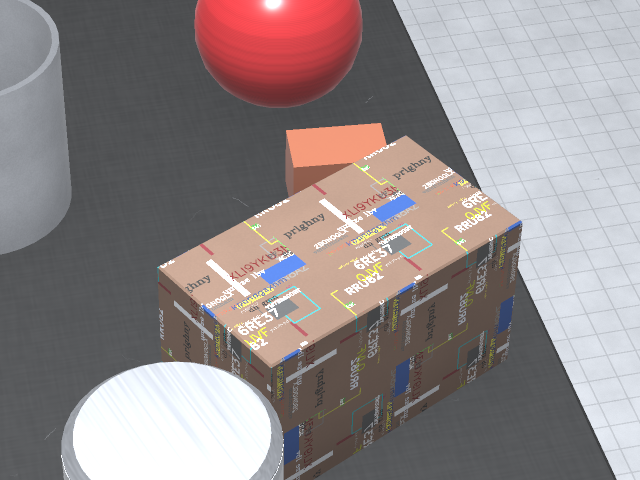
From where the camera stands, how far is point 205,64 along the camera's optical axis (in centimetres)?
96.8

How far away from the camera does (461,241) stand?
2.625ft

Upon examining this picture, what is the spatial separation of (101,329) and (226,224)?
0.279 feet

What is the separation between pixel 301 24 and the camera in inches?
36.85

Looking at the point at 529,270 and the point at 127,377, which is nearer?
the point at 127,377

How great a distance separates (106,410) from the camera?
68.8 centimetres

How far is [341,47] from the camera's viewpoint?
3.119 ft

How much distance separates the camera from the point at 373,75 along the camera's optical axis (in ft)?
3.30

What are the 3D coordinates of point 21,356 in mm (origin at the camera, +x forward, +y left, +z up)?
(859, 125, -49)

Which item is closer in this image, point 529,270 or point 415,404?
point 415,404

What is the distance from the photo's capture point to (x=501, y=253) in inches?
32.00

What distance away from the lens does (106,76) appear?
1.00 m

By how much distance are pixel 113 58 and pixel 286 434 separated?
29.9 cm

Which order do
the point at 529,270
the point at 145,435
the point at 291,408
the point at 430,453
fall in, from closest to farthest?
the point at 145,435
the point at 291,408
the point at 430,453
the point at 529,270

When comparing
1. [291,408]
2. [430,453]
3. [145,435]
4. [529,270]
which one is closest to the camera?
[145,435]

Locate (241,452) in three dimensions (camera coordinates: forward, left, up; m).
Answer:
(0.675, 0.026, -0.070)

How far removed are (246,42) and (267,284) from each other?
0.19m

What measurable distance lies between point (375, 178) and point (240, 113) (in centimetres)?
17.1

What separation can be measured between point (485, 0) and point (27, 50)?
153.9 cm

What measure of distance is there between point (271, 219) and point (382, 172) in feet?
0.17

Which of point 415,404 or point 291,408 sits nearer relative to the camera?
point 291,408

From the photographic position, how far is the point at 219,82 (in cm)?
96.7

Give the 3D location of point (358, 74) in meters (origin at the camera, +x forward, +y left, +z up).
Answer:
(1.007, -0.019, 0.081)
